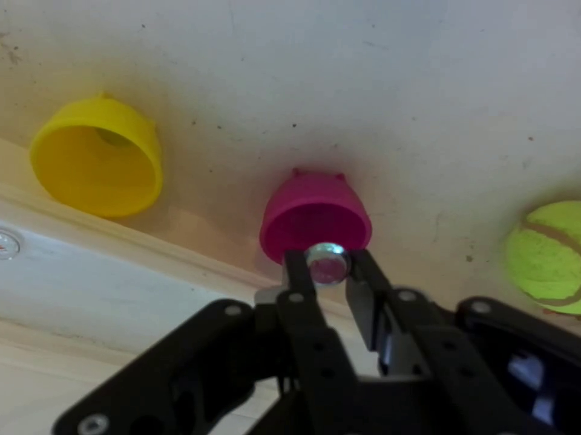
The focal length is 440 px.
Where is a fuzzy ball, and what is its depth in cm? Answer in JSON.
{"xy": [567, 256], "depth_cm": 22.5}
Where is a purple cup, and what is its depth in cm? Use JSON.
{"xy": [315, 214], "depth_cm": 25.9}
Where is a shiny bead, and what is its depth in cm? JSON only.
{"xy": [328, 264], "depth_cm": 17.1}
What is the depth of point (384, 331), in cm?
13.0
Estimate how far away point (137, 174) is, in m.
0.223
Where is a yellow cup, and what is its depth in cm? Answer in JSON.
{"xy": [96, 159], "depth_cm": 22.4}
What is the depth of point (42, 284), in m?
0.205
